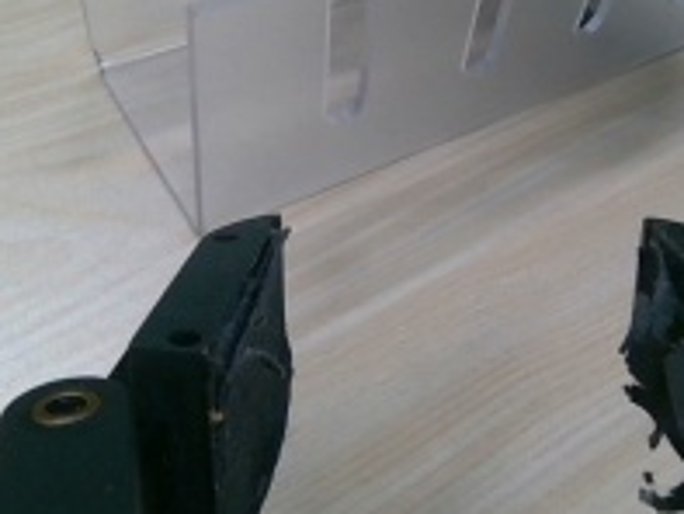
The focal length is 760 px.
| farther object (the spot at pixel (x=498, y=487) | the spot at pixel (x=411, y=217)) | the spot at pixel (x=411, y=217) |
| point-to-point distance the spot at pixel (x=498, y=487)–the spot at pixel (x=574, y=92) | 12.7 centimeters |
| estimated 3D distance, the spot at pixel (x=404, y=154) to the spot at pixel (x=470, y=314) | 4.8 centimeters |
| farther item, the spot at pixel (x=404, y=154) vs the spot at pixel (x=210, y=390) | the spot at pixel (x=404, y=154) |
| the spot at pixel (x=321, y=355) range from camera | 17.0 centimeters |
